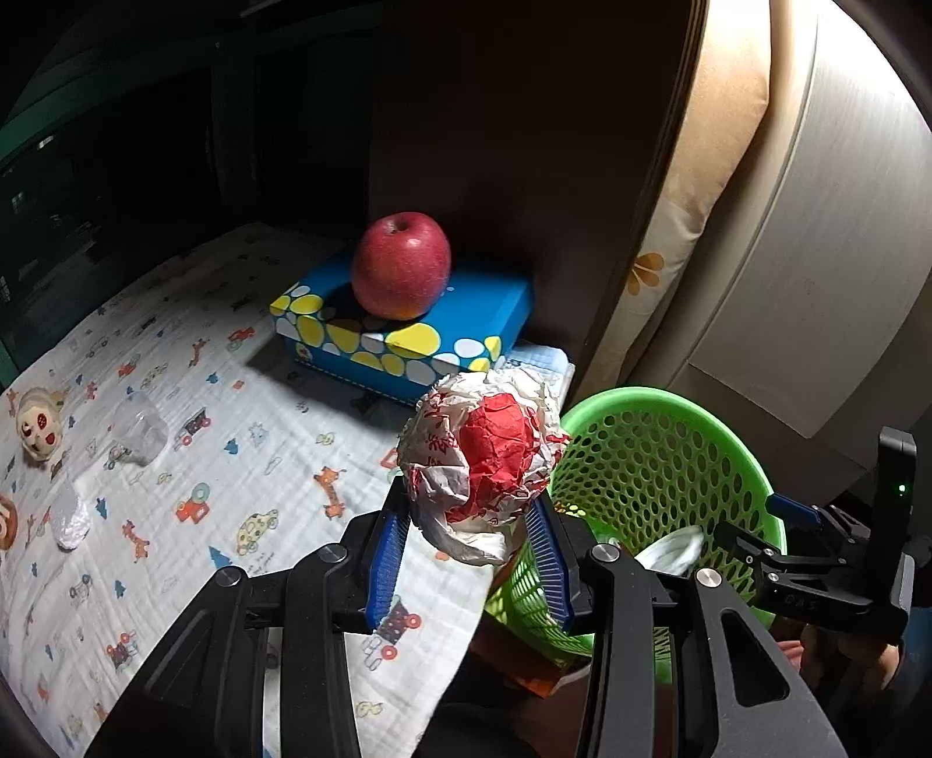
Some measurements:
What width must the gripper clear to close on the crumpled red-white wrapper?
Answer:
It's about 4.8cm across.
Determine the distance from the crumpled red-white wrapper @ (487, 452) to the patterned bench cloth @ (175, 467).
Answer:
I'd say 35.0cm.
Out of the crumpled red-white wrapper and the patterned bench cloth, which is closer in?
Answer:
The crumpled red-white wrapper is closer to the camera.
